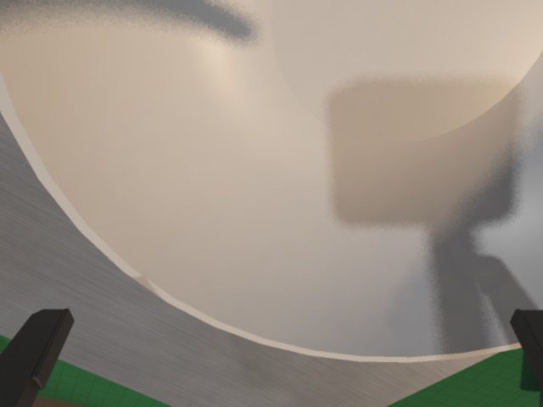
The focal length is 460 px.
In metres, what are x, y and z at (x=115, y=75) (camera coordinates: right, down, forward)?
(-0.040, -0.032, 0.116)

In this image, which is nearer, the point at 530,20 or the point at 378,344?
the point at 530,20

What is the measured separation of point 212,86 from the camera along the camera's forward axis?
135 mm

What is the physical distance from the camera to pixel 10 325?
0.730ft

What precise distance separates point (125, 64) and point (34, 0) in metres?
0.027

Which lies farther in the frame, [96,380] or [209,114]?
[96,380]

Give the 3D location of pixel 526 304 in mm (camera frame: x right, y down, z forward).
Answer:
(83, 33, 148)

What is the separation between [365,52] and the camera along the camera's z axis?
5.30 inches

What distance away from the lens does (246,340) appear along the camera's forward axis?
0.229 metres

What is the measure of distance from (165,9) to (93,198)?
0.170 ft

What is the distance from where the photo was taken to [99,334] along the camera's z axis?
22.7cm

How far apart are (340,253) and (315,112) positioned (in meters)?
0.050

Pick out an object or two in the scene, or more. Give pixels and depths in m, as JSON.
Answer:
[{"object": "bowl", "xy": [298, 160], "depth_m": 0.155}]

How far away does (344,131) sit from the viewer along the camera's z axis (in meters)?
0.151

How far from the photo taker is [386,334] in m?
0.154

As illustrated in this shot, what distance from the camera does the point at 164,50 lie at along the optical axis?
123 millimetres

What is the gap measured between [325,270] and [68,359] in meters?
0.161

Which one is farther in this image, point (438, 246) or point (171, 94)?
point (438, 246)
